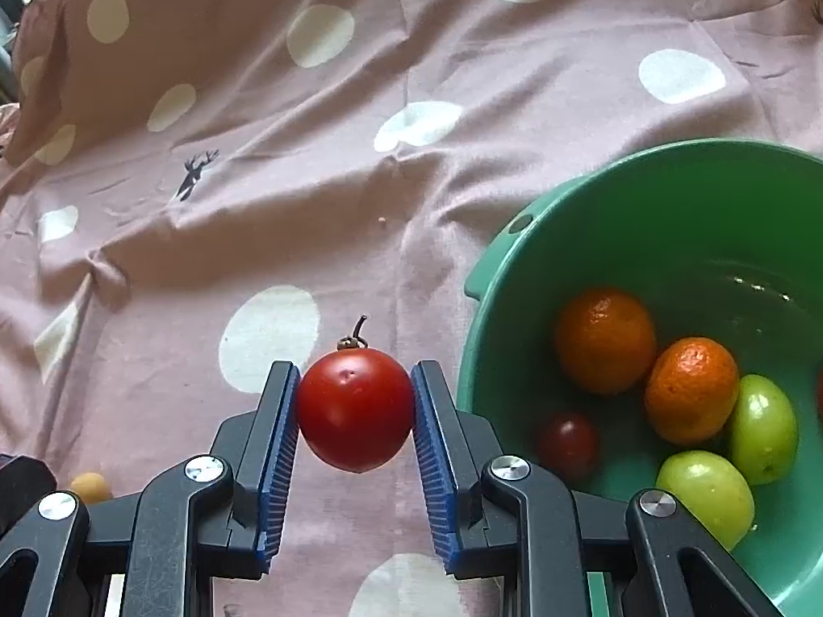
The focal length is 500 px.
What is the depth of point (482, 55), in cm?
37.3
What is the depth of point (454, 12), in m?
0.399
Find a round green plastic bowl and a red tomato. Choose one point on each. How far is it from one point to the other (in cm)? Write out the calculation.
Round green plastic bowl: pixel (763, 249), depth: about 17.0 cm
Red tomato: pixel (356, 409), depth: about 10.6 cm
Difference across the image: about 18.7 cm
Depth difference = 17.0 - 10.6 = 6.4 cm
Total distance = sqrt(difference across the image^2 + depth difference^2) = sqrt(18.7^2 + 6.4^2) = 19.8 cm
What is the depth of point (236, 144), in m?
0.427
